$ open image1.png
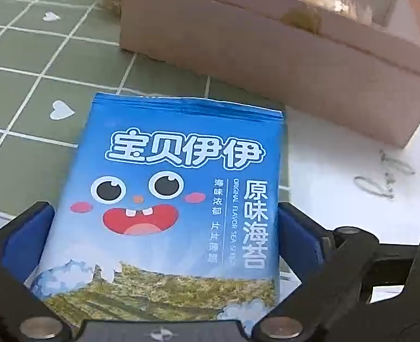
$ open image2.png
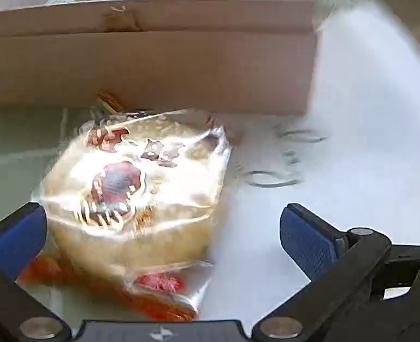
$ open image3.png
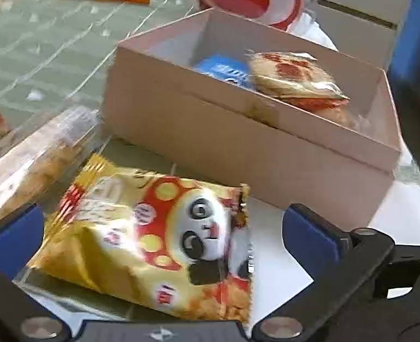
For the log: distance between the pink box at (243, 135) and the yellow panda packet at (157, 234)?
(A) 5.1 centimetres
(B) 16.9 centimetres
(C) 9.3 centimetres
(C)
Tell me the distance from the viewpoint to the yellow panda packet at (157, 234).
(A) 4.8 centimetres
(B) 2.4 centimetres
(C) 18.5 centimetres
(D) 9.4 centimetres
(C)
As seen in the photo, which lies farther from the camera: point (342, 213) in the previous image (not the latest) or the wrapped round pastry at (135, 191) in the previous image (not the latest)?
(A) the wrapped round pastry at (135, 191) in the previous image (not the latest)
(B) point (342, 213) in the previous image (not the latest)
(B)
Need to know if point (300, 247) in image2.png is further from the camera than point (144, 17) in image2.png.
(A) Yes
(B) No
(B)
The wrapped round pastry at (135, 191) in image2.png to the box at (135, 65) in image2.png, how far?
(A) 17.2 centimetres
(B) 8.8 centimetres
(B)
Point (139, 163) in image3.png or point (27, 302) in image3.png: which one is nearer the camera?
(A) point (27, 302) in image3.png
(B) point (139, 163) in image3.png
(A)
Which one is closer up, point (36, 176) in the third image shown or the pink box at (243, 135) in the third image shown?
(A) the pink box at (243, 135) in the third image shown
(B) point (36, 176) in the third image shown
(B)
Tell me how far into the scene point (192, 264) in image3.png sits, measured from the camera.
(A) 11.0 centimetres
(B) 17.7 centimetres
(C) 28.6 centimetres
(B)
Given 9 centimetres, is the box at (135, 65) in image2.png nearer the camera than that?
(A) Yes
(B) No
(B)
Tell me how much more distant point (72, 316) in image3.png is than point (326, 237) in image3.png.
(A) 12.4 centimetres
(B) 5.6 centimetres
(B)
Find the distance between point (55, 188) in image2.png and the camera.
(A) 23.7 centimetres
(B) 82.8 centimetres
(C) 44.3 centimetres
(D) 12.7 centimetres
(D)
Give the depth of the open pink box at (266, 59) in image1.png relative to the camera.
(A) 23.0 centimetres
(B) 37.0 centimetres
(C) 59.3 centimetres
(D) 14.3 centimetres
(A)
